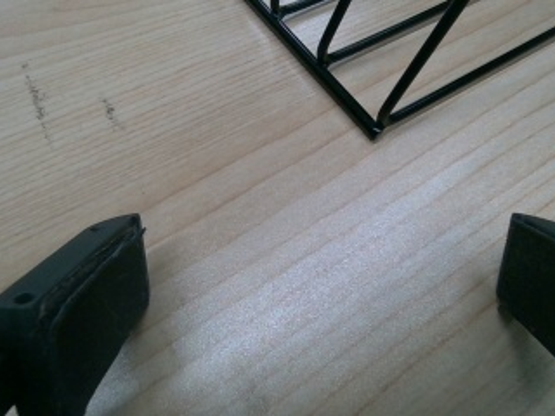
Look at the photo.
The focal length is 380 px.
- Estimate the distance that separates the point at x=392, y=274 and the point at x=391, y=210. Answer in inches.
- 0.8 inches
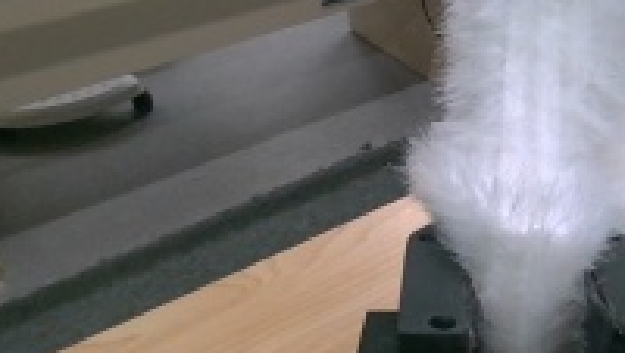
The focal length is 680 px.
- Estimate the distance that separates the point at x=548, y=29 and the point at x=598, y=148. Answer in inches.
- 0.7 inches
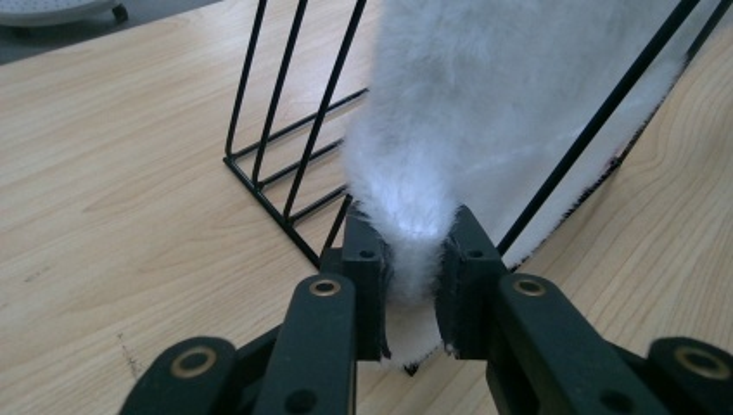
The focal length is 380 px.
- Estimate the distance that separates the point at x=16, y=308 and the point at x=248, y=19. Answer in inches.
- 11.0 inches
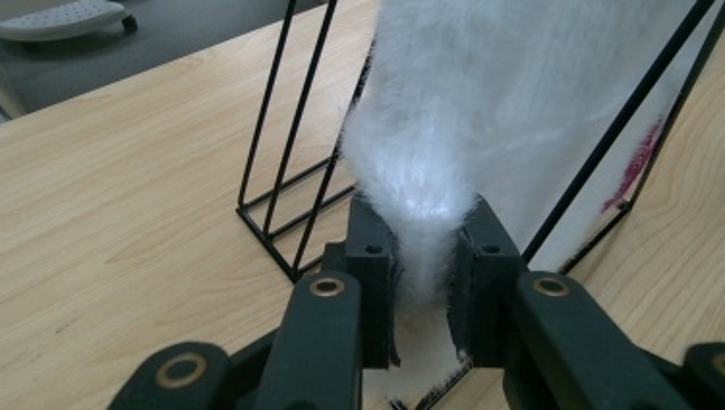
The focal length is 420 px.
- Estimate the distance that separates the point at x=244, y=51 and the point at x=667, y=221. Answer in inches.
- 14.3 inches
